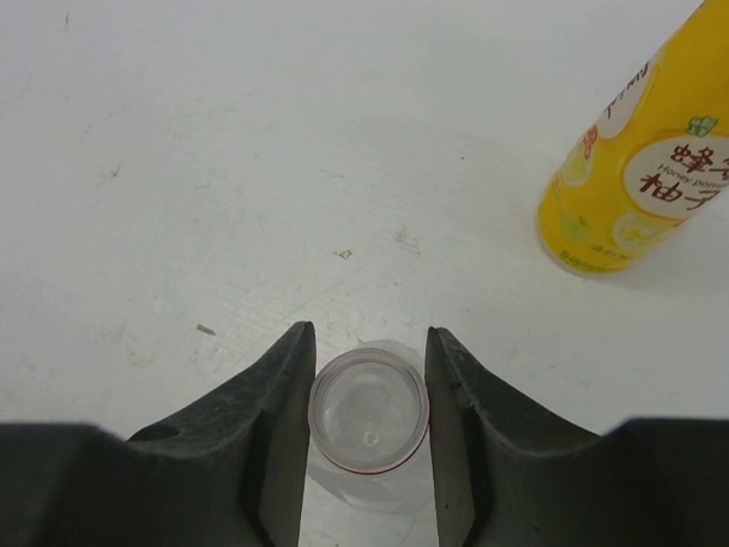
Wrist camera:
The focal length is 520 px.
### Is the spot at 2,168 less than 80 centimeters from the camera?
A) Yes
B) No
A

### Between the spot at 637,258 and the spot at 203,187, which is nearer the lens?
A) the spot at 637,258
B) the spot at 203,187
A

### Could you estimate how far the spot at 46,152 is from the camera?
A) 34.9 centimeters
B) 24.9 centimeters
A

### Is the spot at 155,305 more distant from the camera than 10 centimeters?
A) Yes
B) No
A

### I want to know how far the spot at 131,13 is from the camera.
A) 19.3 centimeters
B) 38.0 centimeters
B

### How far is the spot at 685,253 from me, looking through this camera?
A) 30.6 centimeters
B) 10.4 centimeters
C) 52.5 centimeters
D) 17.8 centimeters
A

